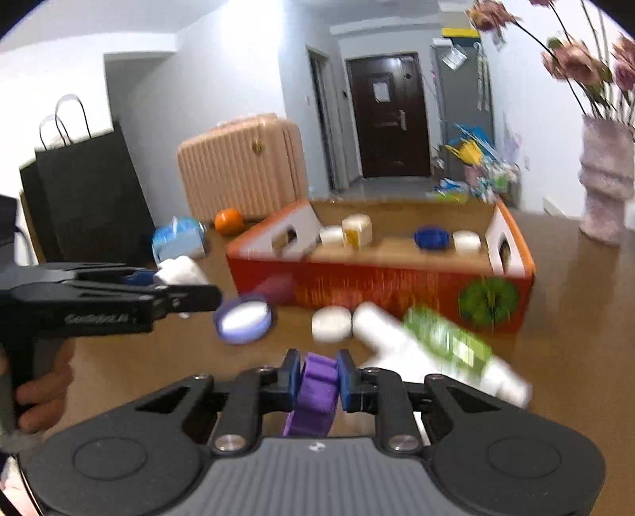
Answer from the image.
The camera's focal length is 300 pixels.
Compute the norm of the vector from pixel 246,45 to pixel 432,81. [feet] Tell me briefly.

Pixel 246,45 and pixel 432,81 are 9.3 feet apart.

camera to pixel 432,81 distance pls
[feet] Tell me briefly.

The distance from the camera to pixel 432,81 is 11.2 feet.

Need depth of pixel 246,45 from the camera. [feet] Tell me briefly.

Measured from the camera, pixel 246,45 is 7.1 feet away.

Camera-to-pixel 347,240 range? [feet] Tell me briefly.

The distance between the lens and pixel 347,240 is 1.5 feet.

